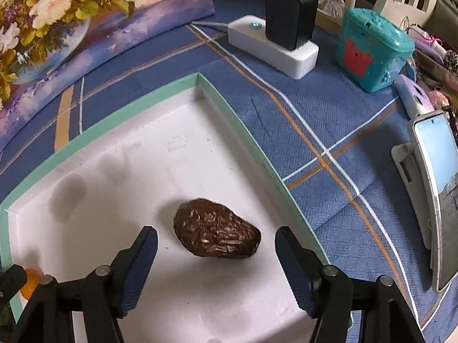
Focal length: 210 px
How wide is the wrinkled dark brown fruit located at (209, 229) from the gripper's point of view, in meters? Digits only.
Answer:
0.033
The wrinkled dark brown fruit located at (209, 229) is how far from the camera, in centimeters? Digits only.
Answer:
11.8
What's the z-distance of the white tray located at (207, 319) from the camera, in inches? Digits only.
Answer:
4.8
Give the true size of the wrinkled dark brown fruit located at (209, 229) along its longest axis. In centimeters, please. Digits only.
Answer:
5.5
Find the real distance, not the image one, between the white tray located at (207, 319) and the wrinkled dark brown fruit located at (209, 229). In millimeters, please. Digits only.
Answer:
71
